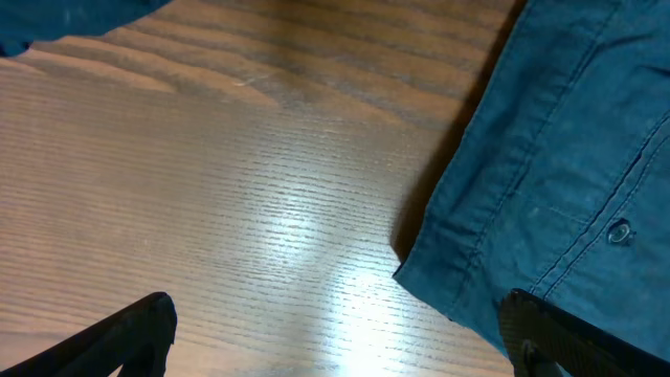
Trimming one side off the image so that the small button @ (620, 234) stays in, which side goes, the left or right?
Left.
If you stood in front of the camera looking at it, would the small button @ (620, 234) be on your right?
No.
